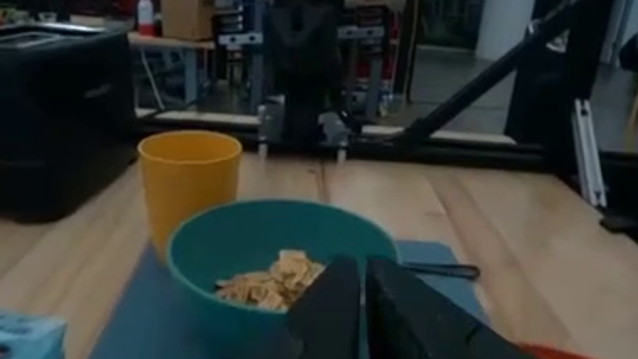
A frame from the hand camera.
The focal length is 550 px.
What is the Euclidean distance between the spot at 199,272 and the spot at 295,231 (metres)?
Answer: Estimated: 0.085 metres.
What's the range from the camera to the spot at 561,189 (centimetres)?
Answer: It's roughly 73.7 centimetres from the lens.
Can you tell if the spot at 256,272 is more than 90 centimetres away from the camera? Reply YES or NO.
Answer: NO
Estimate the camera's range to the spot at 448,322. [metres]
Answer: Maybe 0.075 metres.
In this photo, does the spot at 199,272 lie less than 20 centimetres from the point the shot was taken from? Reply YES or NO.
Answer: NO
